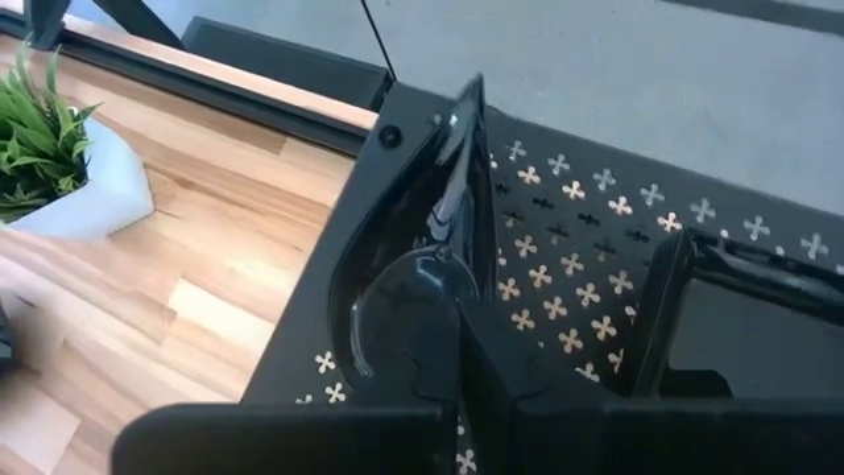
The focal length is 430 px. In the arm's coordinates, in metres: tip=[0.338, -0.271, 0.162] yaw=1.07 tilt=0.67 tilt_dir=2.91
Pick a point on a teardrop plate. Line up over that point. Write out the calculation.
Teardrop plate: at (416, 264)
Spot straight below the gripper: (491, 343)
Gap right in the picture: about -0.016 m
Gap up in the picture: about 0.020 m
Picture right, in the arm's axes = (cos(yaw), sin(yaw)) = (cos(1.07), sin(1.07)) = (0.480, 0.877)
Picture up, in the arm's axes = (-sin(yaw), cos(yaw)) = (-0.877, 0.480)
Move = gap right * picture right + gap up * picture up = -0.016 * (0.480, 0.877) + 0.020 * (-0.877, 0.480) = (-0.025, -0.004) m
New position = tip + move = (0.338, -0.271) + (-0.025, -0.004) = (0.313, -0.275) m
Length of the move = sqrt((-0.025)^2 + (-0.004)^2) = 0.025 m
Lined up already (within 0.02 m)? 0.025 >= 0.02, so no
